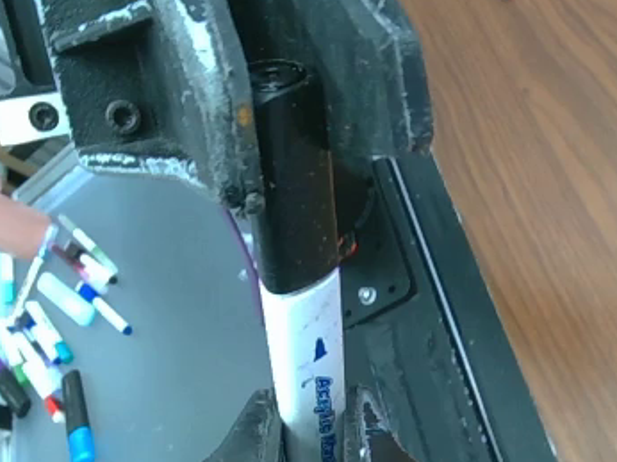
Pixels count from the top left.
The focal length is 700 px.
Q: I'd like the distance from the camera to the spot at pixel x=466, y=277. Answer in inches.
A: The camera is 19.4 inches from the spot at pixel x=466, y=277.
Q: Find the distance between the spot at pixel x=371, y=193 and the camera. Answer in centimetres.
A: It's roughly 55.9 centimetres from the lens.
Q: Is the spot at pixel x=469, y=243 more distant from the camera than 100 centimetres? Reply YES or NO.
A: NO.
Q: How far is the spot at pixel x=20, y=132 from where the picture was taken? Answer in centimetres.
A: Looks like 14.7 centimetres.
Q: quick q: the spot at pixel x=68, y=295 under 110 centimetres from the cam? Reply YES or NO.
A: YES.
